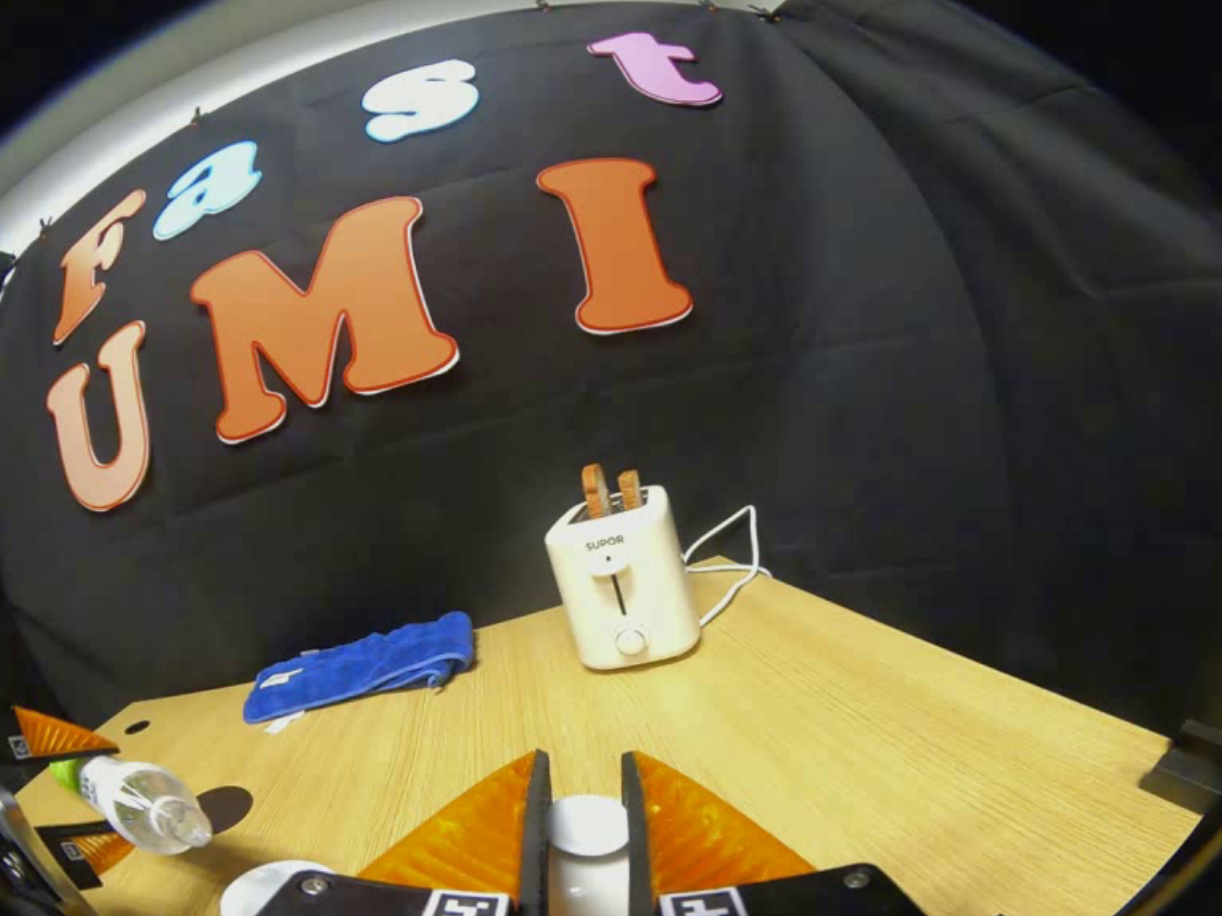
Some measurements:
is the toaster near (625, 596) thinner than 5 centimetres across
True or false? False
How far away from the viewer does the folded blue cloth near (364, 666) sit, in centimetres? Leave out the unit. 57.0
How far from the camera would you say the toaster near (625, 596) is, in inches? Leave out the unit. 17.0
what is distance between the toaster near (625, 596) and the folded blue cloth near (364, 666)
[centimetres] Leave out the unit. 35.3
